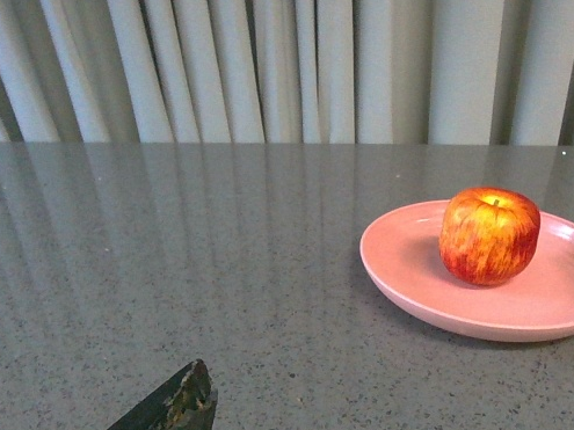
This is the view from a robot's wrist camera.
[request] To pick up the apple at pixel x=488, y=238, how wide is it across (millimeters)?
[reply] It's about 66 mm across.
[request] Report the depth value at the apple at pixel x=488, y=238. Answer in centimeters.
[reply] It's 30.7 cm away.
